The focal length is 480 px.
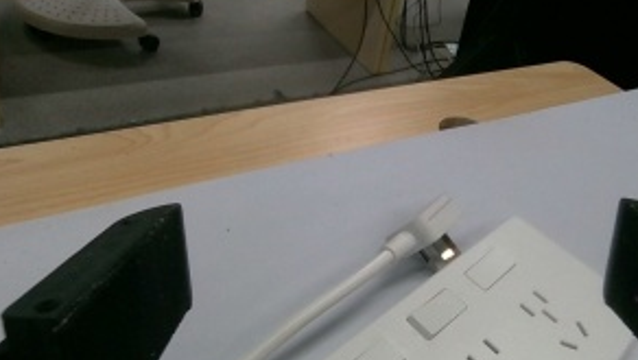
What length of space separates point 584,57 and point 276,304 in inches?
43.43

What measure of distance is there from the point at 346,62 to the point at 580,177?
4.911 feet

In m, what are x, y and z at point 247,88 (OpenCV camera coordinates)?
(-0.228, -0.297, 1.568)

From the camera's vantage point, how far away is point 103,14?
1604mm

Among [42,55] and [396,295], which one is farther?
[42,55]

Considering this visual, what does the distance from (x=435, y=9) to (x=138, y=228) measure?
1.94 meters

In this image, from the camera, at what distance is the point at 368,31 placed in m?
1.63

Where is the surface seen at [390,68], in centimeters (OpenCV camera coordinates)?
(25.8, -40.1, 171.0)

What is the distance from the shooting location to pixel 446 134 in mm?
371

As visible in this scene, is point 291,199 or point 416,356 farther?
point 291,199

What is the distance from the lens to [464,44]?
4.534 ft

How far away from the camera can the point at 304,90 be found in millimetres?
1594

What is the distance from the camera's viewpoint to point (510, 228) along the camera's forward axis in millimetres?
261

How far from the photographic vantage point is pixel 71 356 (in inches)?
2.47

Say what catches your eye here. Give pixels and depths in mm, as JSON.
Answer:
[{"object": "white plastic plug", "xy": [427, 230], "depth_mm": 243}, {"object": "power strip", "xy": [453, 358], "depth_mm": 196}]

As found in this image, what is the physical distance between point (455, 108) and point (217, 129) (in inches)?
8.73

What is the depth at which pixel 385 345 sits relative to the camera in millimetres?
196

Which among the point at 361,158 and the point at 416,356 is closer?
the point at 416,356
